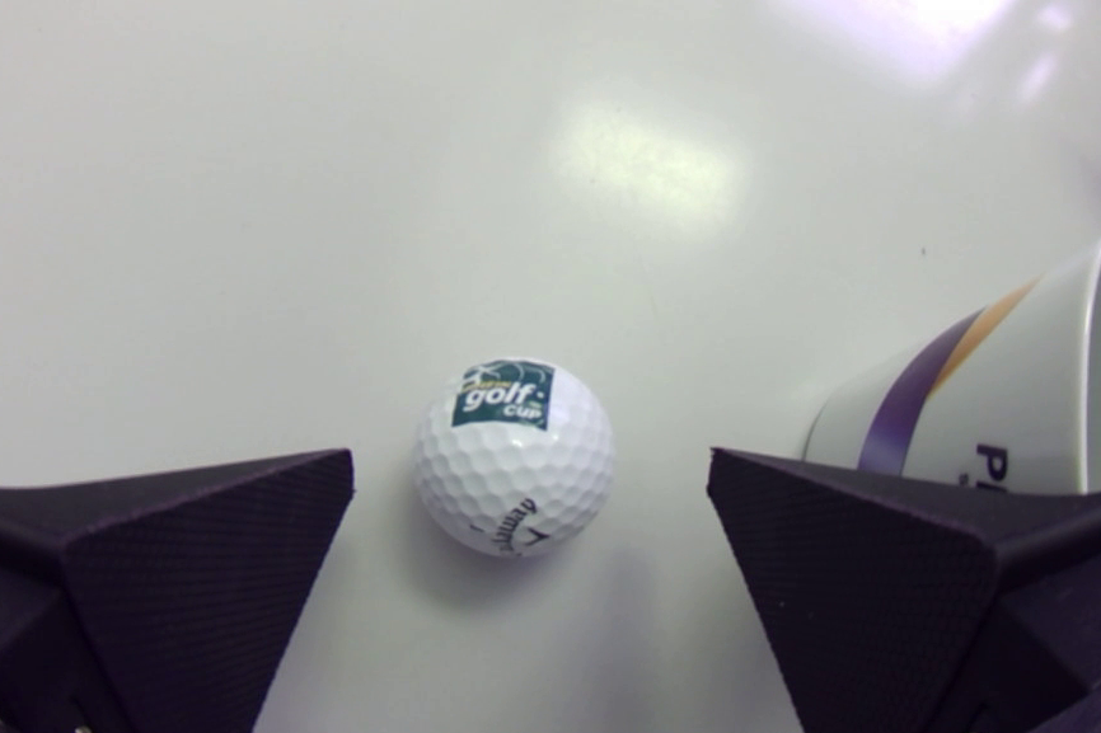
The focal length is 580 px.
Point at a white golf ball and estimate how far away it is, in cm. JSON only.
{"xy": [514, 456], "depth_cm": 10.4}
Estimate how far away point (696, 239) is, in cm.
16.3
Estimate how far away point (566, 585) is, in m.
0.136
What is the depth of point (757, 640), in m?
0.133
